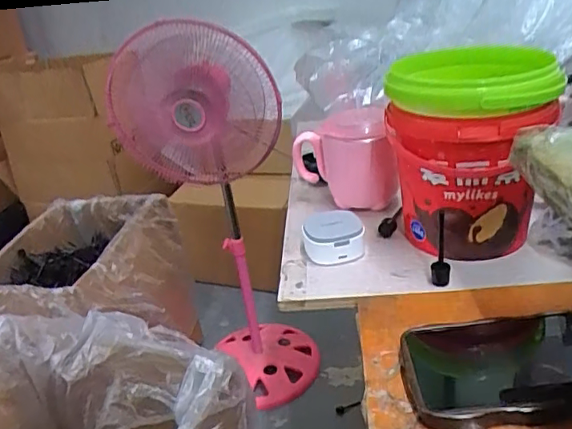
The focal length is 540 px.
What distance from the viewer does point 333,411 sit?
4.092 feet

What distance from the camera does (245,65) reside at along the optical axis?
1.017 meters

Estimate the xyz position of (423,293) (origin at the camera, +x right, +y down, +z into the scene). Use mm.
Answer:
(108, 62, 425)

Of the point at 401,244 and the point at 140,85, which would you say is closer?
the point at 401,244

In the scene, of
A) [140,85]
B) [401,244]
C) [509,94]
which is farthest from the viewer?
[140,85]

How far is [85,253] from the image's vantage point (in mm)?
1330

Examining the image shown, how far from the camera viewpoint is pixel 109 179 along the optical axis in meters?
1.712

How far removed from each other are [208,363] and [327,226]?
35.1 cm

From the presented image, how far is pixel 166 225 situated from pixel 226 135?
38.4 cm

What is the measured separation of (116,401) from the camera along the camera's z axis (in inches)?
30.62

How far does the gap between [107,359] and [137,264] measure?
1.488ft

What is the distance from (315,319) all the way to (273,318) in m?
0.219

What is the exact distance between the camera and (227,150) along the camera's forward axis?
1.099m

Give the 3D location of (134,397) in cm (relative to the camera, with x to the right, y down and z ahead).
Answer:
(-21.8, 26.4, 77.8)

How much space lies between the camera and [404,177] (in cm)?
45.6

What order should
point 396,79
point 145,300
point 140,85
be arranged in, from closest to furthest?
1. point 396,79
2. point 140,85
3. point 145,300

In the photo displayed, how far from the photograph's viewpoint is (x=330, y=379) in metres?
1.334

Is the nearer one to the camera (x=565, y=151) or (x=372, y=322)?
(x=565, y=151)

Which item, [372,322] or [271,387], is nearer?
[372,322]

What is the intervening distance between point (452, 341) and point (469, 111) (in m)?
0.210

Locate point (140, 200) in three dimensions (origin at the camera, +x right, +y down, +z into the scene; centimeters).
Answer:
(-37.2, -3.6, 138.0)

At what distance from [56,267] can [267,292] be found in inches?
24.48

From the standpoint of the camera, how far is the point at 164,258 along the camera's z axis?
1296 mm
